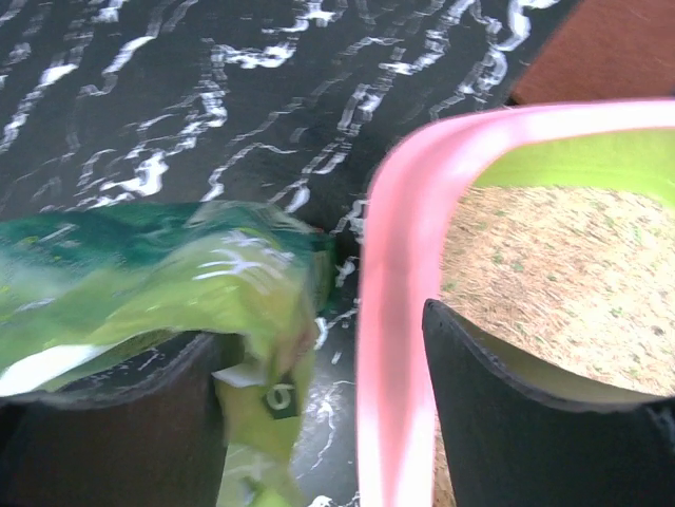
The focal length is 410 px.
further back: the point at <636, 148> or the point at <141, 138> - the point at <141, 138>
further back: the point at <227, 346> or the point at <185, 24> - the point at <185, 24>
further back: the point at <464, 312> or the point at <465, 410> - the point at <464, 312>
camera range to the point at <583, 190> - 12.9 inches
